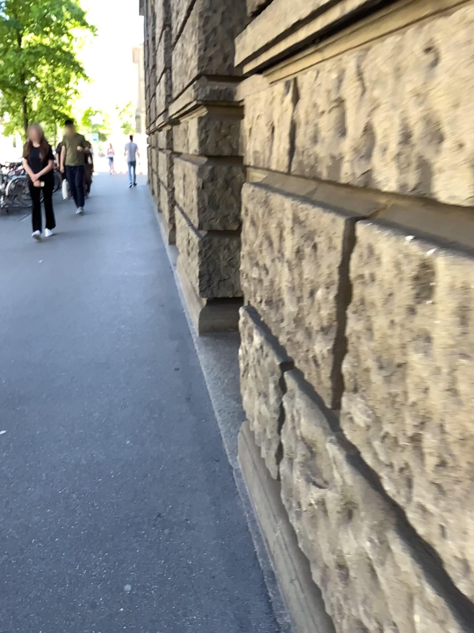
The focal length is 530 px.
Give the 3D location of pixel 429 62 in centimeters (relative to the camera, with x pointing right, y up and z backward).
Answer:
(27, 36, -75)

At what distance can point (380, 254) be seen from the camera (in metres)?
0.91

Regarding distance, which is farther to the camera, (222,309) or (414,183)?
(222,309)

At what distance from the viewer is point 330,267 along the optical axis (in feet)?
3.85

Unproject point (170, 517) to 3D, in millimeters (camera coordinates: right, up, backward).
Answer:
(-266, -792, -2078)

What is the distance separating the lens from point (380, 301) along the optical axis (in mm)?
929

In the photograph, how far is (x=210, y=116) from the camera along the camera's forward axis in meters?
3.74

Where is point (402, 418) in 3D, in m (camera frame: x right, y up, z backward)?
(0.27, -0.17, -0.87)

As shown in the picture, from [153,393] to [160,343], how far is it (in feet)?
2.74

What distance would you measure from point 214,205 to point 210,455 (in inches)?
76.3

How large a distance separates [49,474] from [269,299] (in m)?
1.34

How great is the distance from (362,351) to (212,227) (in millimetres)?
2977

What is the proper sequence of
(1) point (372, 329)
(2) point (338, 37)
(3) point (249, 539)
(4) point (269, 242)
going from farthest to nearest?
(3) point (249, 539), (4) point (269, 242), (2) point (338, 37), (1) point (372, 329)

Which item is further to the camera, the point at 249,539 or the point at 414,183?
the point at 249,539

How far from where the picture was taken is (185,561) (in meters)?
1.85

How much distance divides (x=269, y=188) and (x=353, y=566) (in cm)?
118

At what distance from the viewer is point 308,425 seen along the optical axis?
138 cm

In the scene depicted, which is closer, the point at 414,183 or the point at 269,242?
the point at 414,183

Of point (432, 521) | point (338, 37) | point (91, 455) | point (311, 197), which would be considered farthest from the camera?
point (91, 455)

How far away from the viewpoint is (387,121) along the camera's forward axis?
878 millimetres

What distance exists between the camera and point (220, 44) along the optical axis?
3.45m

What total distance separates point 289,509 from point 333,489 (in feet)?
1.49

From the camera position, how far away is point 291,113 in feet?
4.66
